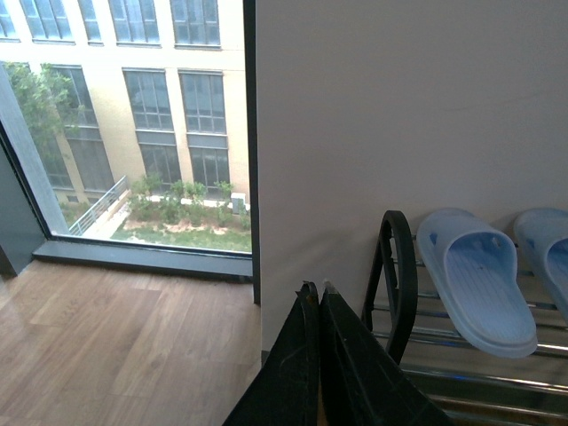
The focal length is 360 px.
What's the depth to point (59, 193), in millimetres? 1114 mm.
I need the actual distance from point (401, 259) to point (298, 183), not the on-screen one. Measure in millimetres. 187 mm.
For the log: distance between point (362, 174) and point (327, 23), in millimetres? 193 mm.
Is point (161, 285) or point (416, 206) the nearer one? Point (416, 206).
